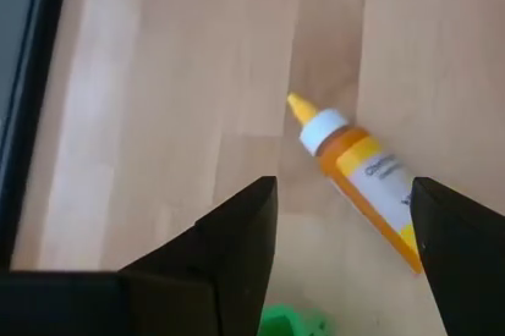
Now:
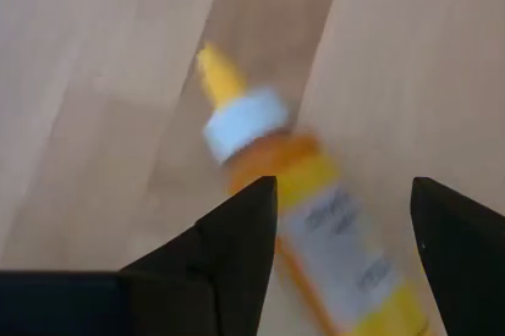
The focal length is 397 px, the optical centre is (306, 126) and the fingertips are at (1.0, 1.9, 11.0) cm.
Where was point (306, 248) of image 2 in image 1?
[365, 188]
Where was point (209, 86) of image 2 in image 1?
[297, 115]
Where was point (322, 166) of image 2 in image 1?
[371, 143]
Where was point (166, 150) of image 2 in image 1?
[283, 159]
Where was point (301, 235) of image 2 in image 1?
[363, 182]
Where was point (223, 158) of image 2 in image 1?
[313, 152]
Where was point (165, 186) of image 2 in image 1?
[287, 180]
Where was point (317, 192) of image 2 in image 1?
[369, 157]
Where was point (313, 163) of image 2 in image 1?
[365, 142]
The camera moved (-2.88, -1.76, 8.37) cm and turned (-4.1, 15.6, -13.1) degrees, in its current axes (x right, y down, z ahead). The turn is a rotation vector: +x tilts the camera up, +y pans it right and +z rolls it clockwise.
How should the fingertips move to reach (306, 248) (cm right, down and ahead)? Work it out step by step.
Same point in image 1: (365, 188)
Lens distortion: small
Without the rotation = (365, 188) rotated by (4.1, -15.6, 13.1) degrees = (245, 159)
Shift in y = 159 - 248 = -89 px
Pixels from centre = 159 - 126 = 33 px
Depth = (focal length * move down - pixels from centre * move ahead) / shift = (397 * (-1.76) - 33 * 8.37) / (-89) = (-698.72 - 276.21) / (-89) = -974.93 / (-89) = 11.0 cm
Right of the camera = (x - centre x) * depth / focal length = (306 - 306) * 11.0 / 397 = 0.0 cm
Down from the camera = (y - centre y) * depth / focal length = (248 - 126) * 11.0 / 397 = 3.4 cm
From the fingertips = (right, down, depth) - fingertips = (0.0, 3.4, 11.0) - (1.0, 1.9, 11.0) = (-1.0, 1.5, 0.0) cm
Between the fingers? maybe
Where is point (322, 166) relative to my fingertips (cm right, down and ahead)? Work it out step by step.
Same point in image 1: (371, 143)
Lens distortion: small
Without the rotation = (371, 143) rotated by (4.1, -15.6, 13.1) degrees = (261, 116)
Shift in x = 261 - 322 = -61 px
Pixels from centre = 261 - 306 = -45 px
Depth = (focal length * move right - pixels from centre * move ahead) / shift = (397 * (-2.88) - (-45) * 8.37) / (-61) = (-1143.36 - (-376.65)) / (-61) = -766.71 / (-61) = 12.6 cm
Right of the camera = (x - centre x) * depth / focal length = (322 - 306) * 12.6 / 397 = 0.5 cm
Down from the camera = (y - centre y) * depth / focal length = (166 - 126) * 12.6 / 397 = 1.3 cm
From the fingertips = (right, down, depth) - fingertips = (0.5, 1.3, 12.6) - (1.0, 1.9, 11.0) = (-0.5, -0.6, 1.6) cm
Between the fingers? no
